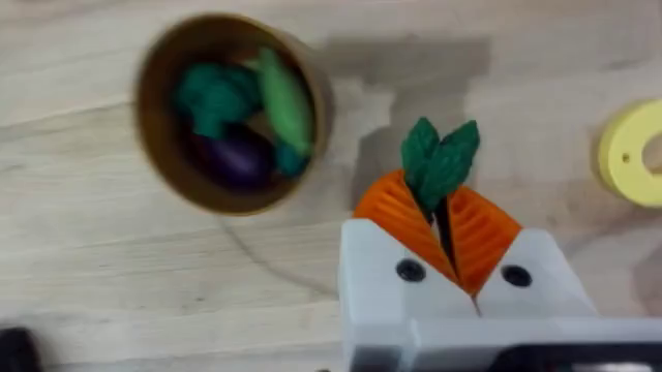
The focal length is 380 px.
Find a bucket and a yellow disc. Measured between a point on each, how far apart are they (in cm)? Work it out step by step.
Bucket: pixel (230, 112), depth ≈ 29.8 cm
Yellow disc: pixel (633, 153), depth ≈ 32.2 cm
Gap across the image ≈ 34.0 cm
Depth gap = 32.2 − 29.8 = 2.4 cm
Distance = √(gap across the image² + depth gap²) = √(34.0² + 2.4²) = 34.1 cm
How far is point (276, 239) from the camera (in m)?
0.38
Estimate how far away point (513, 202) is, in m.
0.35
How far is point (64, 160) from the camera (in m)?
0.40
